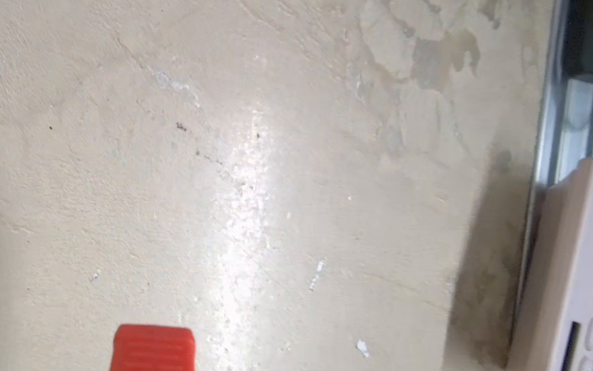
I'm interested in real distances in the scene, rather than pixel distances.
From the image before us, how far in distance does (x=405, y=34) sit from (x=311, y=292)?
13.9cm

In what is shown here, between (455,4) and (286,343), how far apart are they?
0.199 m

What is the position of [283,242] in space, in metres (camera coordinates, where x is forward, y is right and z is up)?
(0.227, -0.008, -0.027)

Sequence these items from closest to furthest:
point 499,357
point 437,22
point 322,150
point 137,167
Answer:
point 137,167
point 322,150
point 437,22
point 499,357

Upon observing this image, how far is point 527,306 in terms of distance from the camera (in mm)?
305

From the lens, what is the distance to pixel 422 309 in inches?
10.87

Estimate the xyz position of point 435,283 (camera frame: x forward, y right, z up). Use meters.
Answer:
(0.282, 0.075, -0.055)

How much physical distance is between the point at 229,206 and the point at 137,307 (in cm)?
6.4

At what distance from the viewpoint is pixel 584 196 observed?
0.917ft

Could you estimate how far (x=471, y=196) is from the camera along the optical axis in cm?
29.8

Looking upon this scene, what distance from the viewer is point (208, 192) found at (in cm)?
20.6

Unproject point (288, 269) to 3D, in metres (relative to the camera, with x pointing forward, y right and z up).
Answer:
(0.229, -0.005, -0.040)

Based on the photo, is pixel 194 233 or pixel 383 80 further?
pixel 383 80

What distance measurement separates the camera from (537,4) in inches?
12.93

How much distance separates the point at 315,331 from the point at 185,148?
0.372 feet

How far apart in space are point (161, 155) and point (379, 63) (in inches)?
5.11

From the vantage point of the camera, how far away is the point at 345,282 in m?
0.248

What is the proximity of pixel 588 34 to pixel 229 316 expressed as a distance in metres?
0.268

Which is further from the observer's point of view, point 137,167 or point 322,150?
point 322,150

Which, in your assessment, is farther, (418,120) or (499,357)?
(499,357)

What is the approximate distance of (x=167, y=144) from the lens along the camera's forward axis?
0.641 ft

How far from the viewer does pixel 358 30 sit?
0.257 m

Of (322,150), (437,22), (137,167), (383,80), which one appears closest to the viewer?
(137,167)
